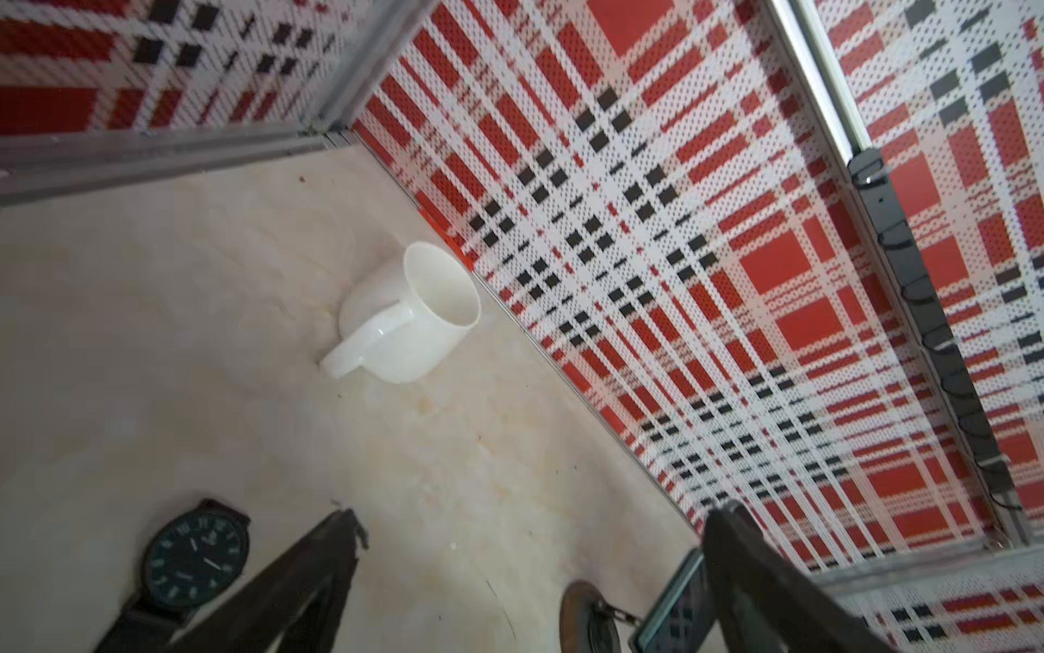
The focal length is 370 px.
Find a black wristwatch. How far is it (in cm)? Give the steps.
Position in the image: (193, 559)
Opposite edges: (143, 556), (195, 609)
Apparent size = √((195 − 143)² + (609 − 556)²) = 74 px
Real size ≈ 3.2 cm
Distance from the camera = focal length × real size ÷ apparent size = 370 × 3.2 ÷ 74 = 16.0 cm
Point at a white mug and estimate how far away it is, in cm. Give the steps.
Position in the image: (411, 311)
Opposite edges: (359, 284), (437, 362)
Apparent size = √((437 − 359)² + (362 − 284)²) = 110 px
Real size ≈ 8.5 cm
Distance from the camera = focal length × real size ÷ apparent size = 370 × 8.5 ÷ 110 = 28.6 cm
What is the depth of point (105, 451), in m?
0.173
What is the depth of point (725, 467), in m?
0.718
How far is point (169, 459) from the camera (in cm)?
18.9
